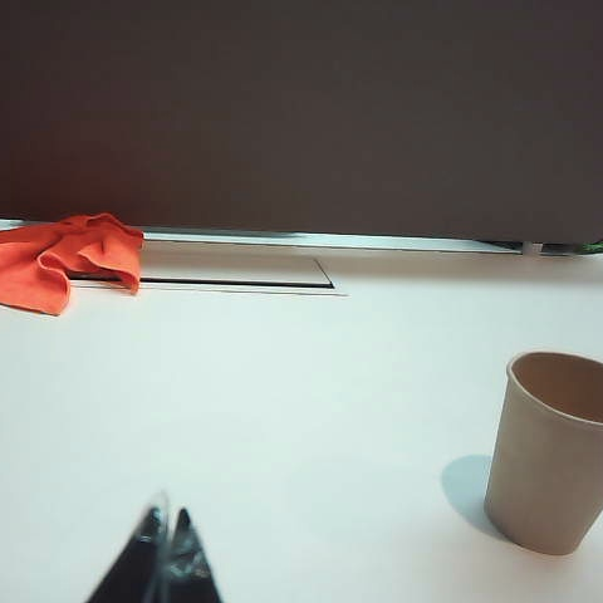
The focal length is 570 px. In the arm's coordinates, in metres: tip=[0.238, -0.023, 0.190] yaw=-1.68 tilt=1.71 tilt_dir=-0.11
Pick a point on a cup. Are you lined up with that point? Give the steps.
Cup: pixel (553, 450)
Spot straight below the gripper: below the image
Offset right in the image ≈ 0.176 m
Offset up in the image ≈ 0.167 m
Image right, in the arm's axes = (cos(yaw), sin(yaw)) = (cos(-1.68), sin(-1.68)) = (-0.109, -0.994)
Image up, in the arm's axes = (-sin(yaw), cos(yaw)) = (0.994, -0.109)
Move = offset right · image right + offset up · image up = 0.176 · (-0.109, -0.994) + 0.167 · (0.994, -0.109) = (0.147, -0.193) m
Goal = tip + move = (0.238, -0.023) + (0.147, -0.193) = (0.385, -0.216) m
Distance to move = √(0.147² + (-0.193)²) = 0.243 m
Lined up (within 0.02 m)? 0.243 ≥ 0.02, so no
